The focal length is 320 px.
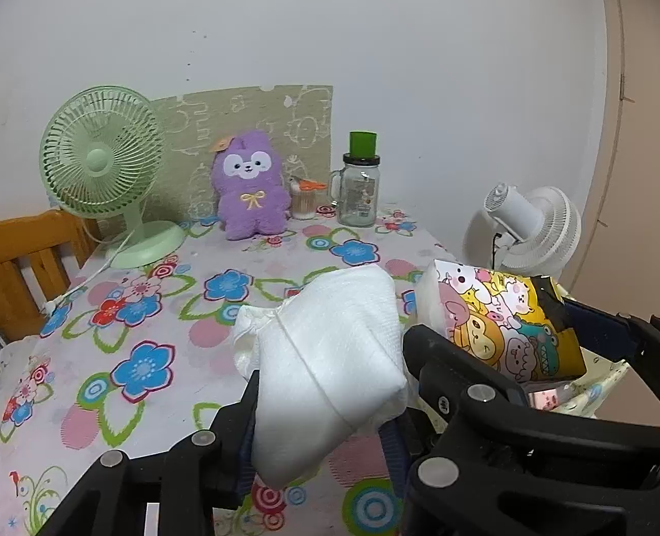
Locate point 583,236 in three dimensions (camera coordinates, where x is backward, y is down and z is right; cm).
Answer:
(-97.1, -15.7, 102.7)

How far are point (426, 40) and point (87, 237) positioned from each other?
2.984 feet

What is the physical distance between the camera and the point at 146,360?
0.312 metres

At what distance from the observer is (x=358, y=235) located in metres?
0.601

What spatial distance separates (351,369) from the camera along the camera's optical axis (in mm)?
85

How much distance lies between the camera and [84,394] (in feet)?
0.835

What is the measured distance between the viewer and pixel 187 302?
1.347 feet

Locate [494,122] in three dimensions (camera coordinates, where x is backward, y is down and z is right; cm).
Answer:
(-73.7, -42.3, 46.2)

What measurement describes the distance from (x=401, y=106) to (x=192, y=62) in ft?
1.549

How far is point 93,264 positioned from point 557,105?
4.469ft

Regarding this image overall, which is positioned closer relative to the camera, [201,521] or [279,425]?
[201,521]

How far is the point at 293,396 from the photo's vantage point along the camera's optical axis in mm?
81

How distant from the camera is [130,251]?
1.635 ft

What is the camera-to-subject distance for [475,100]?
0.693 m

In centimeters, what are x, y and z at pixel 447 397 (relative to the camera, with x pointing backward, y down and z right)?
(-7.3, 3.3, 3.1)

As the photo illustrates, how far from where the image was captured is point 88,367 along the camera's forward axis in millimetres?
291

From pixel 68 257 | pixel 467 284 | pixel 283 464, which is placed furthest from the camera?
pixel 68 257

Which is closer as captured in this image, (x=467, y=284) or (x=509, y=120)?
(x=467, y=284)

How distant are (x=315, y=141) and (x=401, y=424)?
67.5 cm

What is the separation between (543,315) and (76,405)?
416 mm

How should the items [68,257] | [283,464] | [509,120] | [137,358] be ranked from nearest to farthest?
[283,464] < [137,358] < [68,257] < [509,120]

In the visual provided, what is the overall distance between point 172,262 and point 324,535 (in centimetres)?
47.9

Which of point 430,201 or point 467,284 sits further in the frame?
point 430,201
